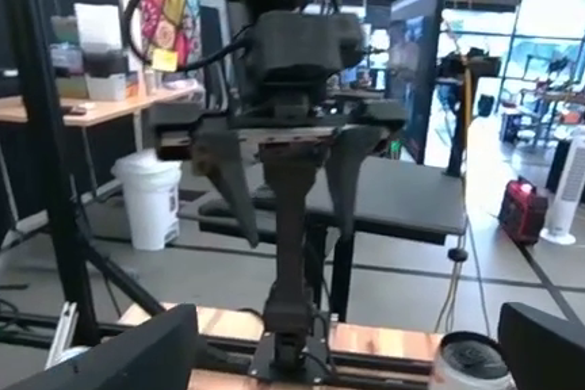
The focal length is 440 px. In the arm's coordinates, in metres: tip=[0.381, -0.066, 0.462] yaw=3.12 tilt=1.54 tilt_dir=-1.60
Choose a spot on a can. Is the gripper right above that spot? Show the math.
Can: at (470, 378)
Going straight down, the gripper lands: below the picture
Error right in the picture ~ 0.119 m
Error up in the picture ~ 0.162 m
Picture right, in the arm's axes = (cos(yaw), sin(yaw)) = (cos(3.12), sin(3.12)) = (-1.000, 0.022)
Picture up, in the arm's axes = (-sin(yaw), cos(yaw)) = (-0.022, -1.000)
Move = error right * picture right + error up * picture up = 0.119 * (-1.000, 0.022) + 0.162 * (-0.022, -1.000) = (-0.123, -0.159) m
New position = tip + move = (0.381, -0.066) + (-0.123, -0.159) = (0.258, -0.225) m
Length of the move = sqrt((-0.123)**2 + (-0.159)**2) = 0.201 m
Lined up (within 0.02 m)? 0.201 >= 0.02, so no
